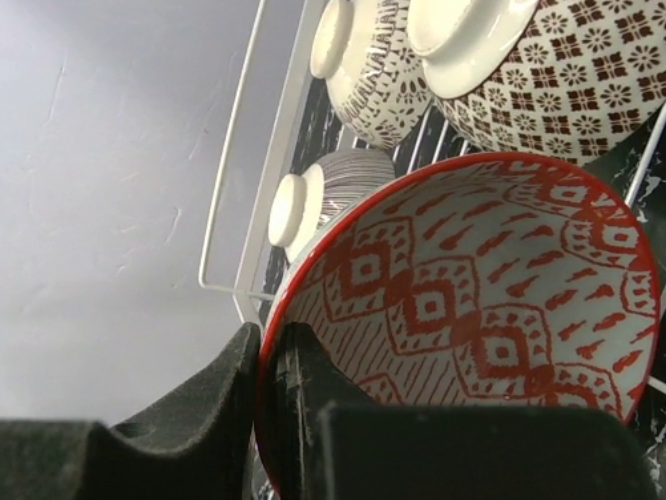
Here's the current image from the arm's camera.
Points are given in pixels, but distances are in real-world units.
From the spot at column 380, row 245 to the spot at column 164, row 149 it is 63.4 centimetres.
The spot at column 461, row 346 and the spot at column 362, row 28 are 20.8 centimetres apart.
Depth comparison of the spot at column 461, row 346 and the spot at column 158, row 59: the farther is the spot at column 158, row 59.
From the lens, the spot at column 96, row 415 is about 80.4 centimetres away.
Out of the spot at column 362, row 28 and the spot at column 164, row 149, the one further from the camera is the spot at column 164, row 149.
